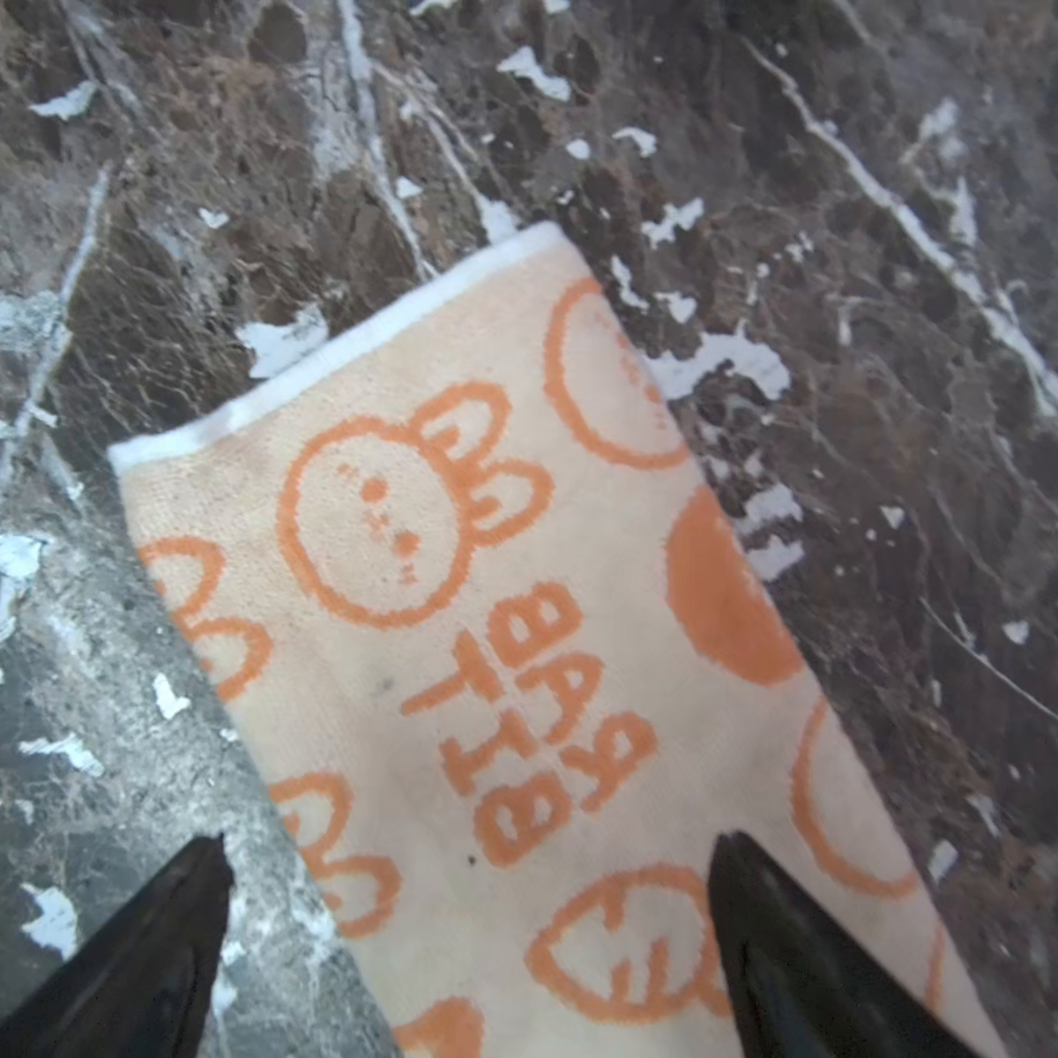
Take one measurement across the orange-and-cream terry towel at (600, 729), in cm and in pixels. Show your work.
True span ≈ 12.9 cm
Endpoints: (315, 882), (788, 630)
Span in pixels = √((788 − 315)² + (882 − 630)²) = 536 px
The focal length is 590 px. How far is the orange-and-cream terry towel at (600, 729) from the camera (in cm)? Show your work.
Distance = focal length × true span ÷ span in pixels = 590 × 12.9 ÷ 536 = 14.2 cm
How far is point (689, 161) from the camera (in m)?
0.175
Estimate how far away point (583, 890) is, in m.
0.145
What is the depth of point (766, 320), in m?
0.176
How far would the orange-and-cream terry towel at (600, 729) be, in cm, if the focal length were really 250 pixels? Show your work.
Distance = focal length × true span ÷ span in pixels = 250 × 12.9 ÷ 536 = 6.0 cm
